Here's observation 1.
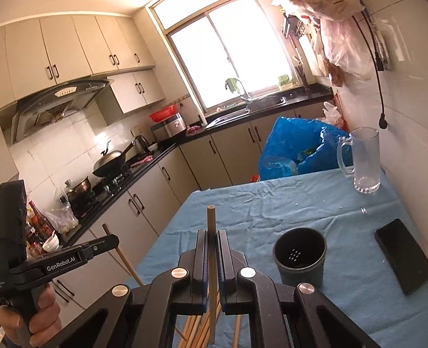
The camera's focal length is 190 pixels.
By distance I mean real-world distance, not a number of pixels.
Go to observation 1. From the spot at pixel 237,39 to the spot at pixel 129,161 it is 173cm.
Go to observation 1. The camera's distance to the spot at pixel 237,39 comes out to 166cm.
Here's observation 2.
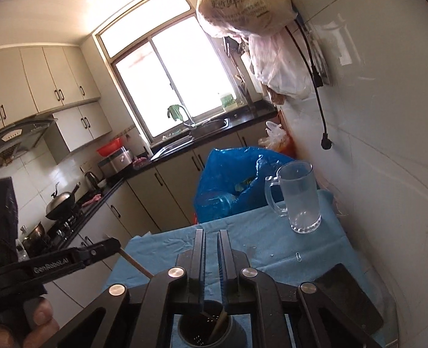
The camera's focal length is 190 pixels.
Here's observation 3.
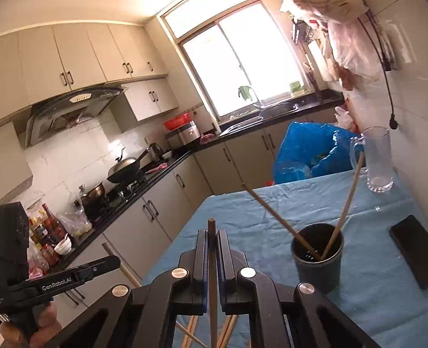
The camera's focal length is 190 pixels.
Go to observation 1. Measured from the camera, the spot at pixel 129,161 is 181cm away.
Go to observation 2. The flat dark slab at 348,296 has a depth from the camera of 21cm.
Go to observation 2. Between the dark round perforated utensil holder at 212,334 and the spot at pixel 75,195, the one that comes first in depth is the dark round perforated utensil holder at 212,334.
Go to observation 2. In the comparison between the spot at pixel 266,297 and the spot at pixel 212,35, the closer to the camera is the spot at pixel 266,297.
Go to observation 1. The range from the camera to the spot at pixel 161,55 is 189cm.
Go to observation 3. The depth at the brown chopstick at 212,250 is 11cm.
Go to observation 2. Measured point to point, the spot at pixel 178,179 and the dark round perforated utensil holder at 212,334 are 144cm apart.
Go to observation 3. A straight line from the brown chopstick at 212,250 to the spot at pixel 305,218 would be 39cm long.
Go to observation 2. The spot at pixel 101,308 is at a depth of 5cm.
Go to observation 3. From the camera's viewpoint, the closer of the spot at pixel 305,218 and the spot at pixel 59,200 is the spot at pixel 305,218.
